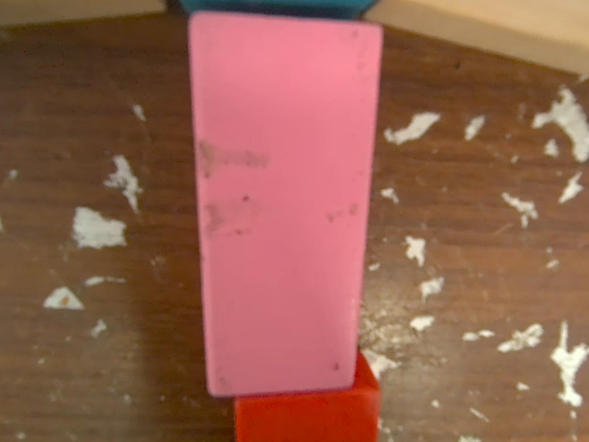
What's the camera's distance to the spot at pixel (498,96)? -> 0.076 m.
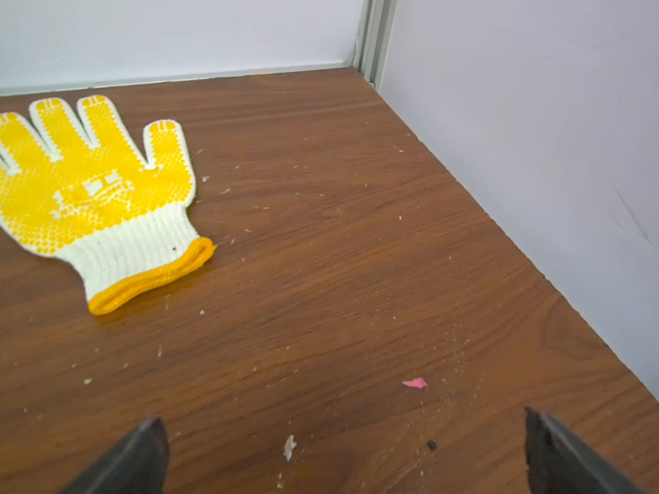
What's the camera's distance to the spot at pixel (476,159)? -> 0.379 m.
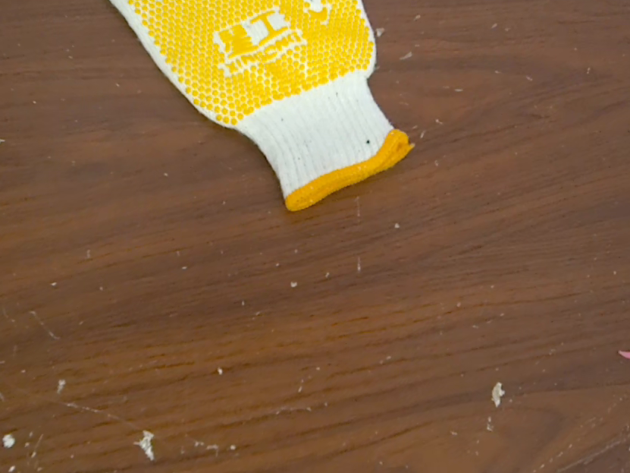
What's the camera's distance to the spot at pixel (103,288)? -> 0.234 m.
